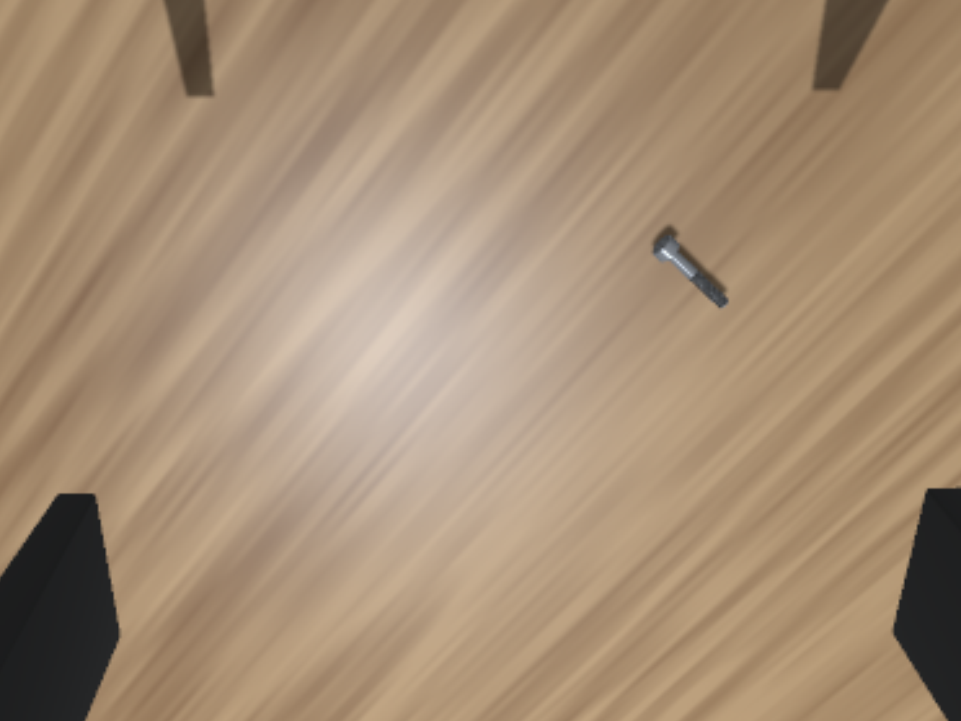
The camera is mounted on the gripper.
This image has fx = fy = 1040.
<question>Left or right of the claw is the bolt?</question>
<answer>right</answer>
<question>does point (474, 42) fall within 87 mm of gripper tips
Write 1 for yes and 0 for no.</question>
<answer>0</answer>
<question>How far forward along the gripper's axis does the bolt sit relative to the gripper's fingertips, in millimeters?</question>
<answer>108 mm</answer>
